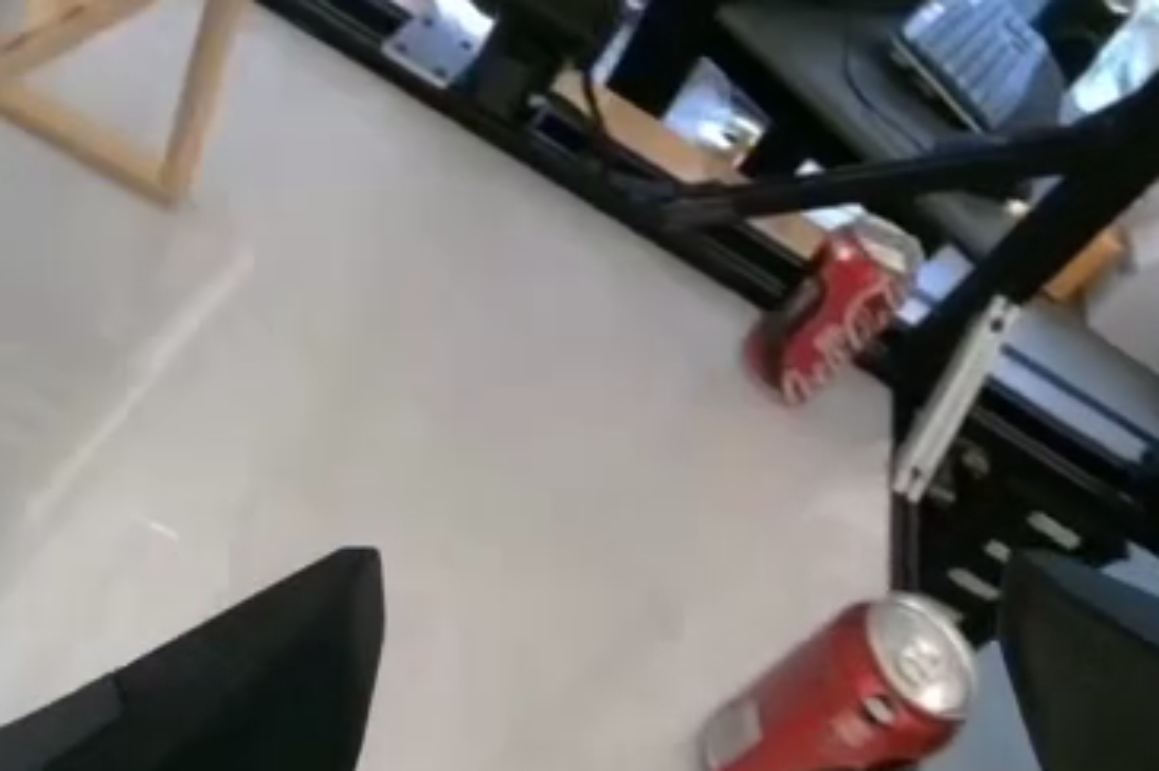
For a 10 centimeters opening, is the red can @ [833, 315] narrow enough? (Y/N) Y
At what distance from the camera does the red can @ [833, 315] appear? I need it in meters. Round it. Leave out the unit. 0.64
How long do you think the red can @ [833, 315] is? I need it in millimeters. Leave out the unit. 110
